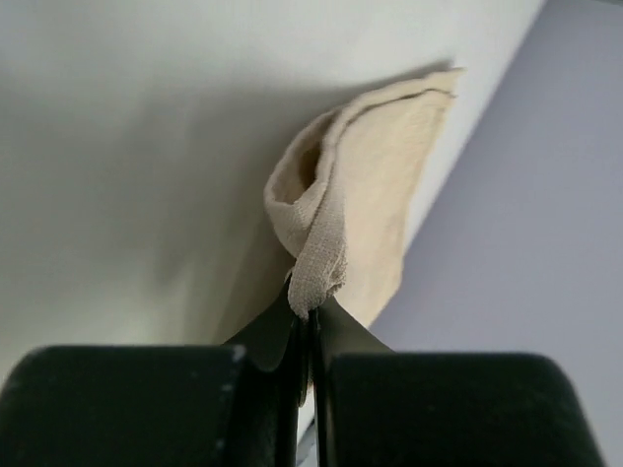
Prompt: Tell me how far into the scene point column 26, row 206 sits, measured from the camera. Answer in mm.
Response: 88 millimetres.

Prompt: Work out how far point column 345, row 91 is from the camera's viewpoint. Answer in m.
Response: 0.177 metres.

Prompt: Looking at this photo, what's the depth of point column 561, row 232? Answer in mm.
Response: 484 millimetres.

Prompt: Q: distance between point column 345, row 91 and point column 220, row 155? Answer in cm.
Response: 7.6 centimetres.

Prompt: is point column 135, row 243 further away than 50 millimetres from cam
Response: Yes.

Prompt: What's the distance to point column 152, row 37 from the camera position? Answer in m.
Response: 0.092 metres.

